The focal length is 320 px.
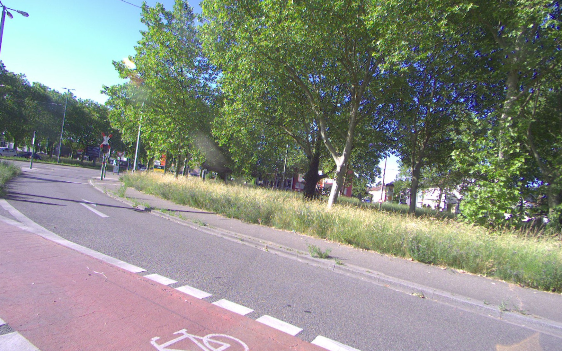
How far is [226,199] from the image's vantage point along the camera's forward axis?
13883 millimetres

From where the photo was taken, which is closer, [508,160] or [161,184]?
[508,160]

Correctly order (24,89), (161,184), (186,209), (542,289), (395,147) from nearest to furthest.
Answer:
(542,289), (186,209), (161,184), (395,147), (24,89)

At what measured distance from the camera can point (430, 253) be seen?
7960 millimetres

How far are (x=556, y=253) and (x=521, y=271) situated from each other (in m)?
0.89

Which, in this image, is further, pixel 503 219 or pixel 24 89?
pixel 24 89

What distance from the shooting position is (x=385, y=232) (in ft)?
31.5

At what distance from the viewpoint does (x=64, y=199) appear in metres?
12.7

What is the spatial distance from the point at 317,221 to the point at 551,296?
6084 millimetres

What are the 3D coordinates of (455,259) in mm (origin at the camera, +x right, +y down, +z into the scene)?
(4265, 1990, 7714)

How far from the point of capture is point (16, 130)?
6197 centimetres

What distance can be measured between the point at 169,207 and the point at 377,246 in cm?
922

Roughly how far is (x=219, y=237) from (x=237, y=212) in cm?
329

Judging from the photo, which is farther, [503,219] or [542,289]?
[503,219]

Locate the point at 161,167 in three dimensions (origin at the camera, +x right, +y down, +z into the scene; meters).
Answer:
(-19.56, -1.25, 51.68)

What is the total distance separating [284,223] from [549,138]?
19585 millimetres

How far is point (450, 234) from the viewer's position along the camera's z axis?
9468mm

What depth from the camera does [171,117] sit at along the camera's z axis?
84.3 ft

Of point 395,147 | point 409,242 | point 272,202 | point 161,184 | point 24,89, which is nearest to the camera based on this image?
point 409,242

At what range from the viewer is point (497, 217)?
11.9m

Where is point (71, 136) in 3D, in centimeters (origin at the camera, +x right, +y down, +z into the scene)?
(-5294, -929, 7998)

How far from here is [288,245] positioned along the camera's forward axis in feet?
27.7

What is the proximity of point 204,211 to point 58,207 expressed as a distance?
5351mm
